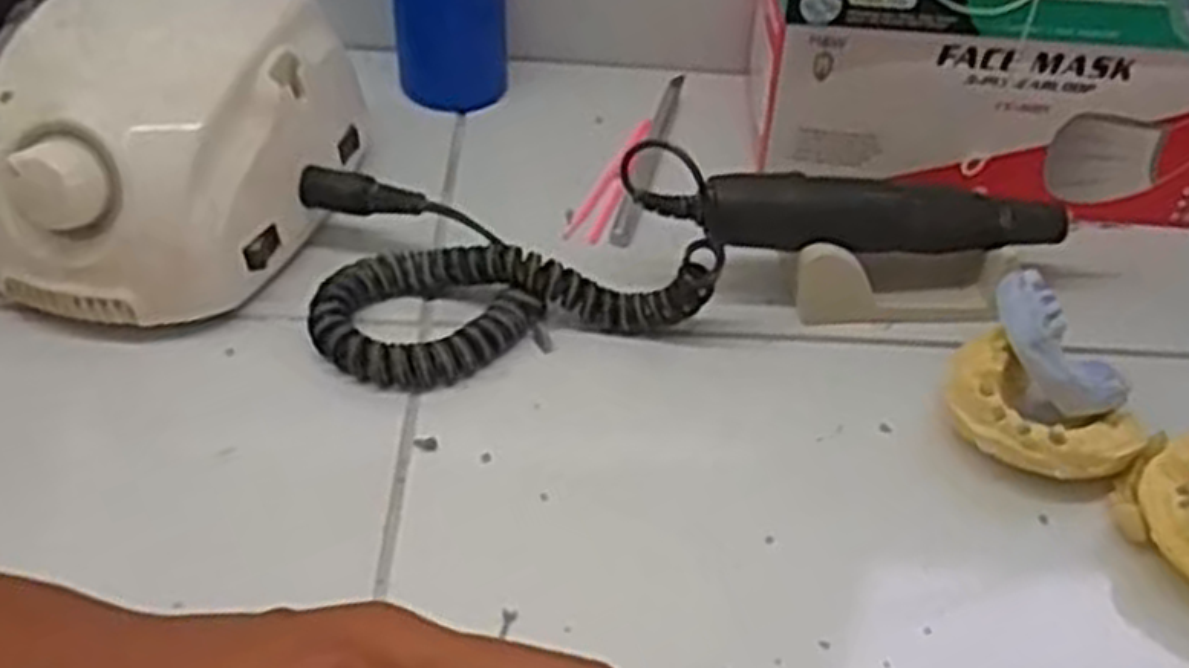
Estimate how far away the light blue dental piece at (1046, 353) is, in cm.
41.7
